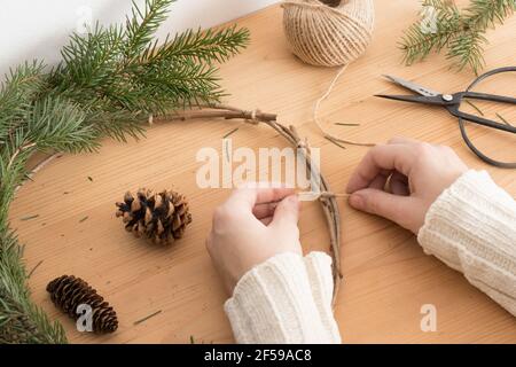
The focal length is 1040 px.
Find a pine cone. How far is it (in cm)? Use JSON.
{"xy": [155, 215], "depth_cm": 96.2}
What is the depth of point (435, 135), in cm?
107.3
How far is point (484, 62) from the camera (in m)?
1.149
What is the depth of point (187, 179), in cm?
104.0
